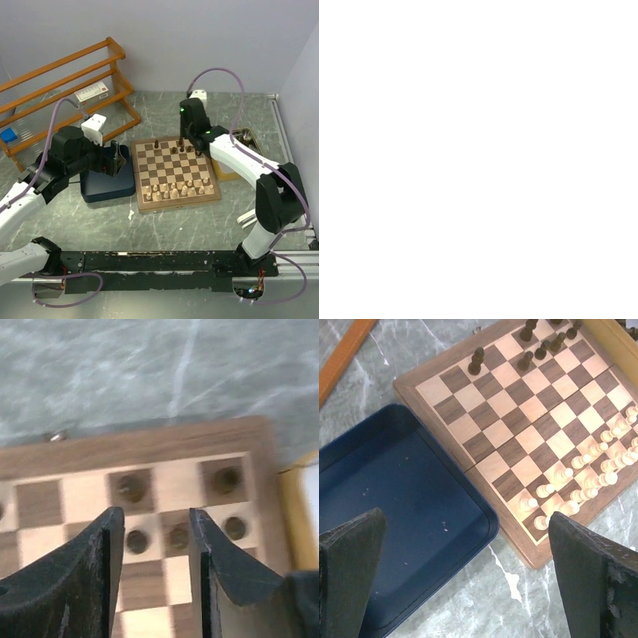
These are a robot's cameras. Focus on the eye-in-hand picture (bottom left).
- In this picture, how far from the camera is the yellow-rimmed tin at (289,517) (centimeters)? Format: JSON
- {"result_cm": 26.7}
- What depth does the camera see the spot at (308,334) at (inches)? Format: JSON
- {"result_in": 12.0}
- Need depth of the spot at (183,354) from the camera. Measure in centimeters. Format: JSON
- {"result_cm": 30.5}
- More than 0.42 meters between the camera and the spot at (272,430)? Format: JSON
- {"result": false}
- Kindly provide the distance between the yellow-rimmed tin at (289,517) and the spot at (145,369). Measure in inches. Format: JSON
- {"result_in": 5.8}
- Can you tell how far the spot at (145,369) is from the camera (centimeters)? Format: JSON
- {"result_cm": 30.5}
